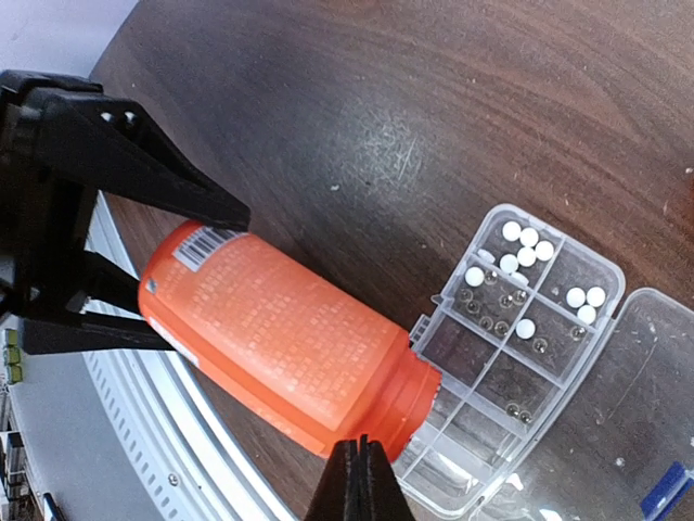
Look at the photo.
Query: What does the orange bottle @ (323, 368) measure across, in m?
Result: 0.048 meters
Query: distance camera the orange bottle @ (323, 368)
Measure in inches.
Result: 4.0 inches
